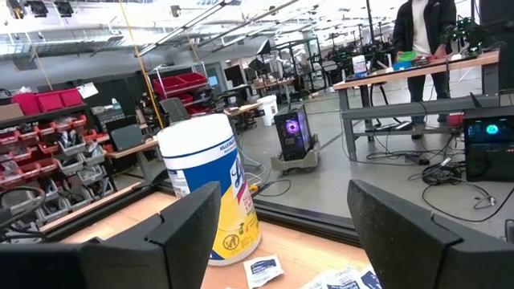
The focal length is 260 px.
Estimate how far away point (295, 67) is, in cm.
483.4
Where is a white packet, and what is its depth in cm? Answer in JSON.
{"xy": [263, 268], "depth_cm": 36.8}
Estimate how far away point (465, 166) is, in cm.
192.2
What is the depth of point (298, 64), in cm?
489.0
